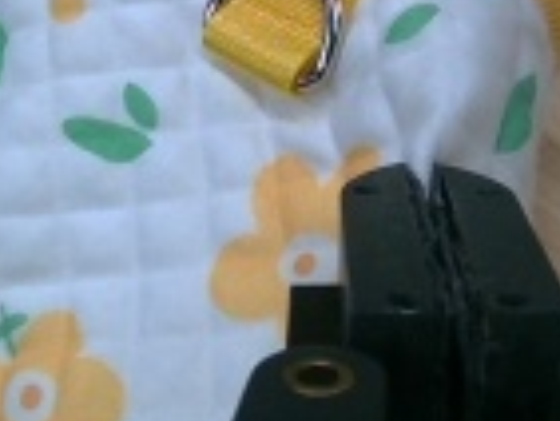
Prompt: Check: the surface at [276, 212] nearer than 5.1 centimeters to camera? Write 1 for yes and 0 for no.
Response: 0

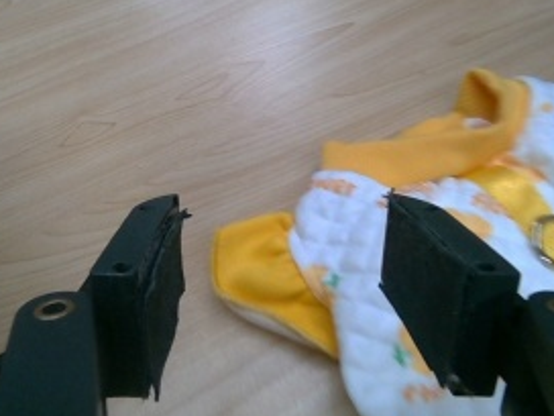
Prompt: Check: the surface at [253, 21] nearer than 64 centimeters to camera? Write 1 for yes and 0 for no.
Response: 1

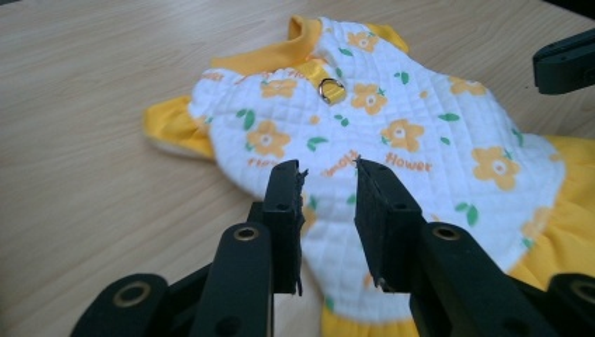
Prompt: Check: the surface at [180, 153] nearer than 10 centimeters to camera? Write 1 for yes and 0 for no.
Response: 0

